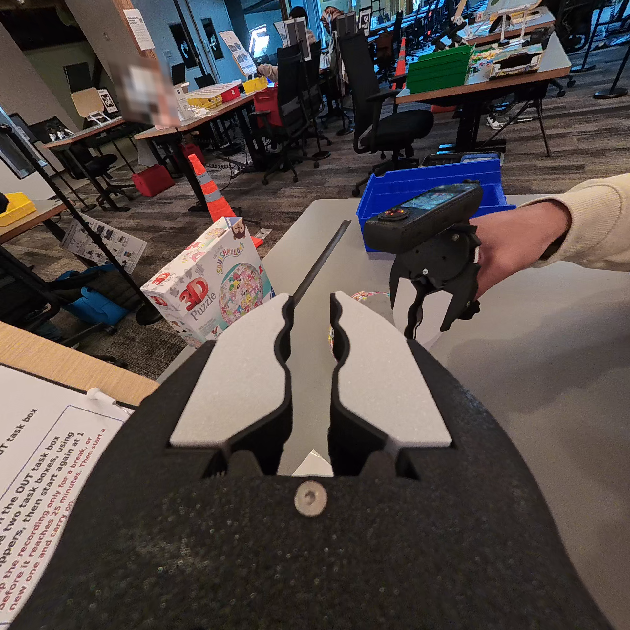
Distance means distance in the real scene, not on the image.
1. What's the spatial distance between point <311, 180> and point <378, 171>? Use a full sentence.
A straight line from point <311, 180> to point <378, 171> would be 0.79 m long.
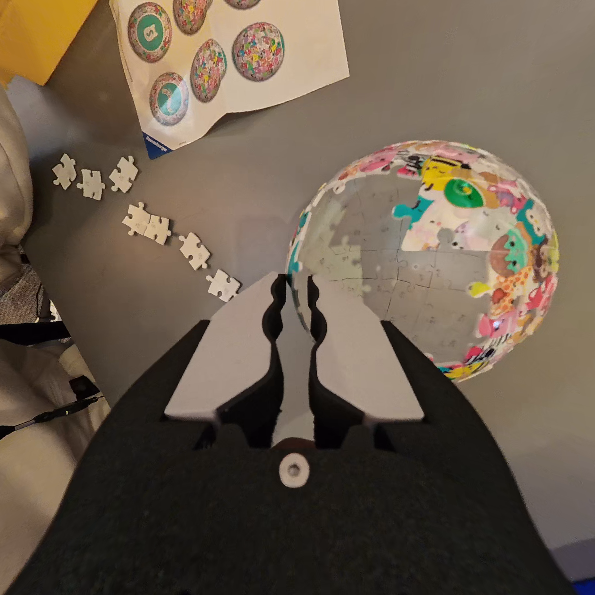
2. What's the spatial distance between point <588, 308> and point <560, 368>? Use a full sentence.
A straight line from point <588, 308> to point <560, 368> would be 0.05 m long.
